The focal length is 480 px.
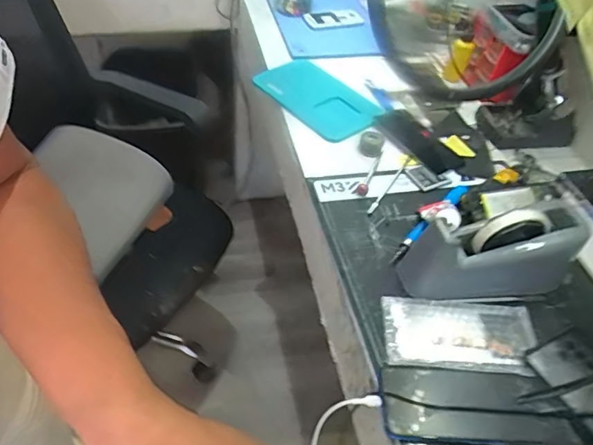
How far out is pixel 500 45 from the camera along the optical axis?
83.9 cm

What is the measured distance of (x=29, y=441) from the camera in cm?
55.9

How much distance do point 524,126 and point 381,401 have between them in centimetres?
57.0

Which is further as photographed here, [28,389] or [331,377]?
[331,377]

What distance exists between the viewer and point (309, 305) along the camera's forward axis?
1.490 m

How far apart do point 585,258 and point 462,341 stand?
24.0 cm

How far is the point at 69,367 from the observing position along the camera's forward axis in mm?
282

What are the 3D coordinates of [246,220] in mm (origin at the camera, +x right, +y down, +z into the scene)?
(-182, -9, 1689)

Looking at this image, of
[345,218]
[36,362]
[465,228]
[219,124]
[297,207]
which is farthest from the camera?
[219,124]

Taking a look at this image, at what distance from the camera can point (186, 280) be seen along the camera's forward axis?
0.923 metres

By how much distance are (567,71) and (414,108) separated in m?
0.226

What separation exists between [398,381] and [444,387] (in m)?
0.049

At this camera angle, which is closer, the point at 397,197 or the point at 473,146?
the point at 397,197

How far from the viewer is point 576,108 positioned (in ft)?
2.541

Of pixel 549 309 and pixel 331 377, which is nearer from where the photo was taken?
pixel 549 309

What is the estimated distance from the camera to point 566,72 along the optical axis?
0.735m

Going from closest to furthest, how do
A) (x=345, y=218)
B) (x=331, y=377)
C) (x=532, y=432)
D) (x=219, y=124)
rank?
1. (x=532, y=432)
2. (x=345, y=218)
3. (x=331, y=377)
4. (x=219, y=124)

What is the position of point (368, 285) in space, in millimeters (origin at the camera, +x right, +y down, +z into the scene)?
(90, 79, 613)

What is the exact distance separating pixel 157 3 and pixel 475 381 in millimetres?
1031

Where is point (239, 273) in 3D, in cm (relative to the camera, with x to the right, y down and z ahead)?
(-19.8, 17.3, 162.3)

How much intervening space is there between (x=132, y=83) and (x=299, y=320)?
832mm

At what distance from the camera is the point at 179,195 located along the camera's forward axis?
3.412 feet

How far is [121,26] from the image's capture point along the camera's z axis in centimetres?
118.1
